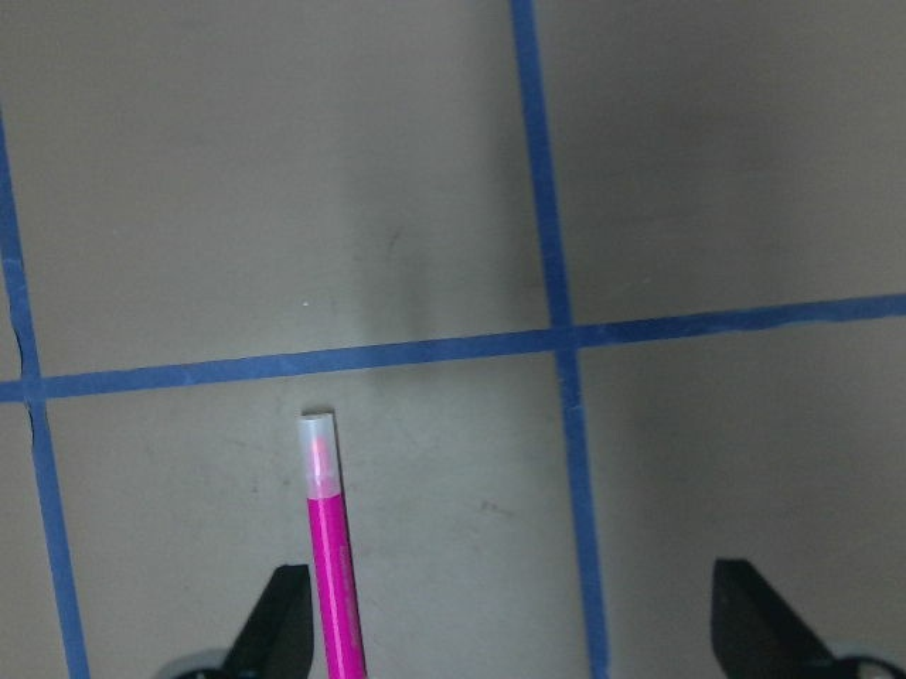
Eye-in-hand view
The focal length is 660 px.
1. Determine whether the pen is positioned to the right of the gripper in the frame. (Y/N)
N
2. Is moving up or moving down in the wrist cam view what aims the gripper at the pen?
down
